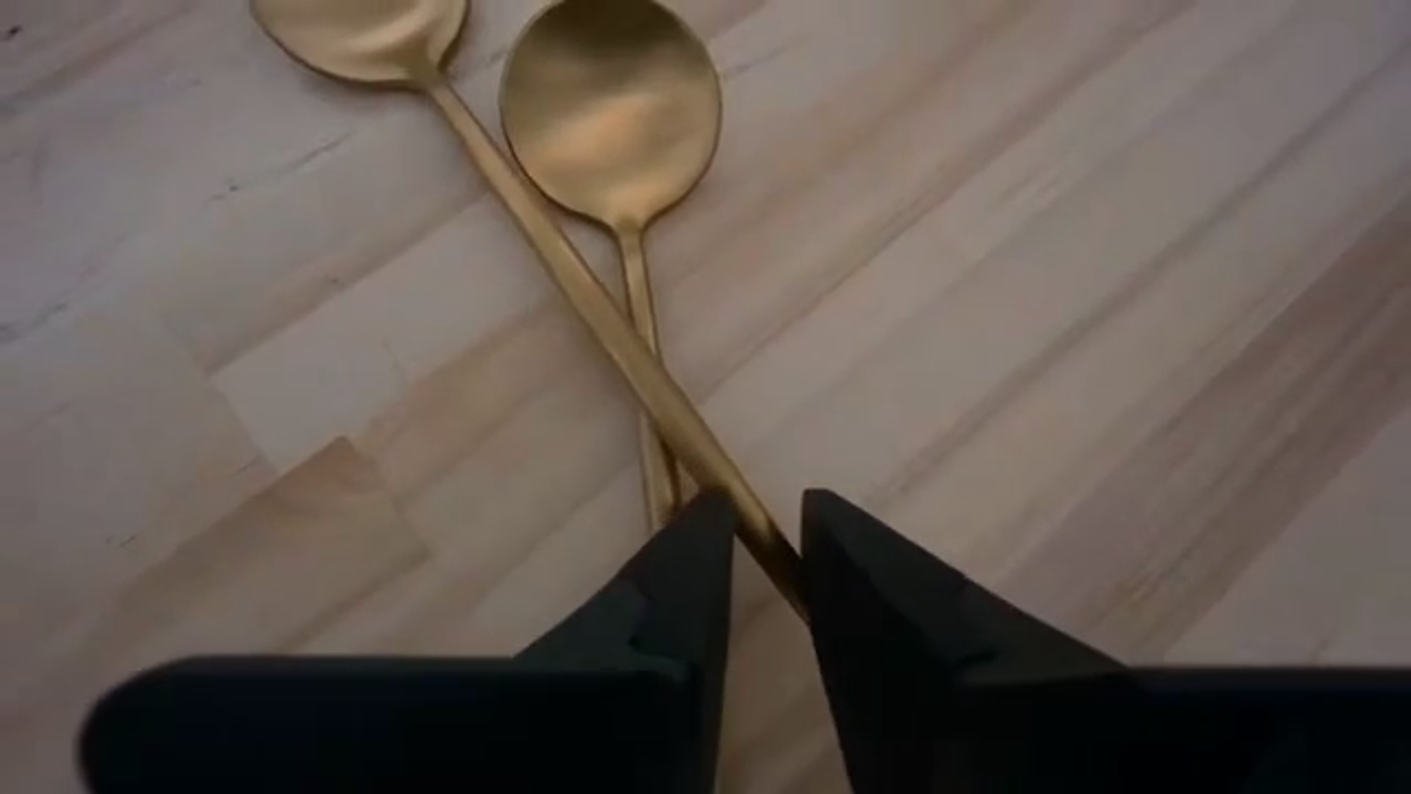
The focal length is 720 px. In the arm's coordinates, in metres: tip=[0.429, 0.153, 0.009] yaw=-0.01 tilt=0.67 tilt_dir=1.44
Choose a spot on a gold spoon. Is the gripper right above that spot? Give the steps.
Gold spoon: pixel (609, 95)
Going straight down, the gripper lands at: (774, 529)
Offset right in the picture ≈ -0.029 m
Offset up in the picture ≈ 0.076 m
Picture right, in the arm's axes = (cos(yaw), sin(yaw)) = (cos(-0.01), sin(-0.01)) = (1.000, -0.010)
Picture up, in the arm's axes = (-sin(yaw), cos(yaw)) = (0.010, 1.000)
Move = offset right × picture right + offset up × picture up = -0.029 × (1.000, -0.010) + 0.076 × (0.010, 1.000) = (-0.028, 0.076) m
Target = tip + move = (0.429, 0.153) + (-0.028, 0.076) = (0.401, 0.229) m
Length of the move = √((-0.028)² + 0.076²) = 0.081 m
Lined up (within 0.02 m)? 0.081 ≥ 0.02, so no
